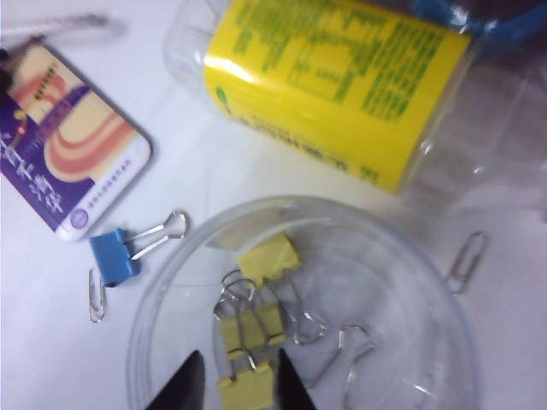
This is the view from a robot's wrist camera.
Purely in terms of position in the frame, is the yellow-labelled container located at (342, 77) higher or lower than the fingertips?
The yellow-labelled container located at (342, 77) is higher in the frame.

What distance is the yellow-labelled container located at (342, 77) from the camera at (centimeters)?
The yellow-labelled container sits about 13.0 centimeters away.

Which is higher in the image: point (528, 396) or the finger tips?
The finger tips are higher in the image.

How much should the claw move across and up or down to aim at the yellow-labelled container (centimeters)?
Shift 2.9 centimeters right and 5.0 centimeters up.

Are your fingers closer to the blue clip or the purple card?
The blue clip is nearer.

